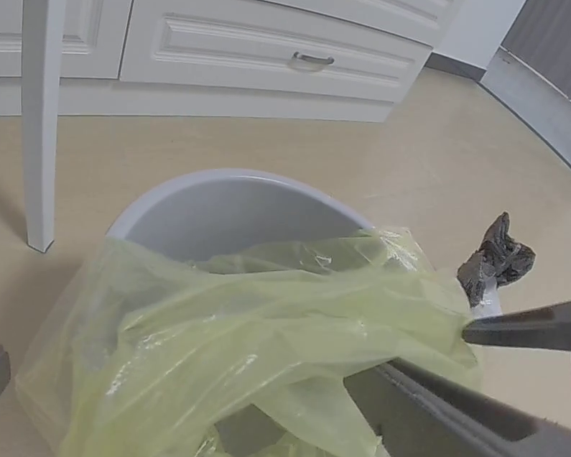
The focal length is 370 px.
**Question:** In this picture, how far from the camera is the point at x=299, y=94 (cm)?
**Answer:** About 81.7 centimetres

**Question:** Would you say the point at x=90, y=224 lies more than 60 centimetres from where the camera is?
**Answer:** No

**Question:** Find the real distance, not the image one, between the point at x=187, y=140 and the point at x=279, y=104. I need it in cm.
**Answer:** About 25.5 centimetres

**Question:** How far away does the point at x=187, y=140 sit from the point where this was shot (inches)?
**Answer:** About 25.9 inches

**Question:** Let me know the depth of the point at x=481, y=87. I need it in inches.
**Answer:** About 91.1 inches

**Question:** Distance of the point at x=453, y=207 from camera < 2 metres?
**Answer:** Yes

